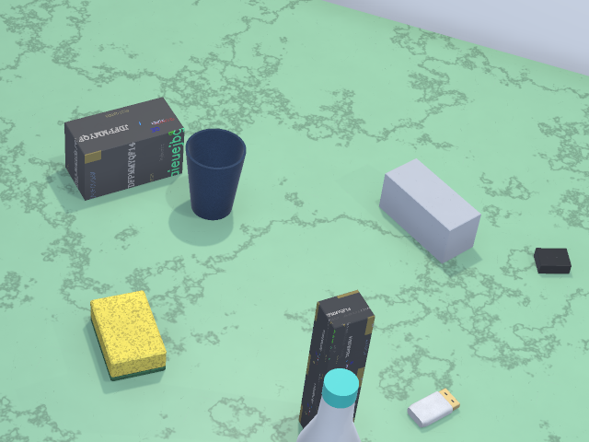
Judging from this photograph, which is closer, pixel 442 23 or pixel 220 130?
pixel 220 130

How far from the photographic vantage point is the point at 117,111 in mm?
1694

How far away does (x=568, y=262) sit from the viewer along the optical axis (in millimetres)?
1669

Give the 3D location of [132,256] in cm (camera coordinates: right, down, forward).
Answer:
(-18.2, 4.0, 163.2)

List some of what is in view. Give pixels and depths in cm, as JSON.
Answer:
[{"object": "block", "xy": [552, 261], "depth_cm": 166.9}, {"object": "sponge", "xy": [128, 335], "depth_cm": 151.0}]

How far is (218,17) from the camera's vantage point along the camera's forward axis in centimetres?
195.8

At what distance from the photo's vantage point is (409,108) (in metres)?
1.861

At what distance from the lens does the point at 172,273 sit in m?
1.620

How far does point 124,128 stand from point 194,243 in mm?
157

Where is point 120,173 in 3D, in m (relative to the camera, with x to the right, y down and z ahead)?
(-0.202, -0.055, 1.684)

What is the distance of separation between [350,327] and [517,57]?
73.0cm

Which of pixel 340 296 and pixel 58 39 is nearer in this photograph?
pixel 340 296

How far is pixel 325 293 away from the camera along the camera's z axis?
1.620 m

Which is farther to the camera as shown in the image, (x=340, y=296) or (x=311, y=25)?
(x=311, y=25)

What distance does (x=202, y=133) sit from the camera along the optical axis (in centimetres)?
165.7

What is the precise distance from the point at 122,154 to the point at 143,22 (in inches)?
12.96

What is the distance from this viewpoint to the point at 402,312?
1.610 m

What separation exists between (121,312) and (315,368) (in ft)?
0.790
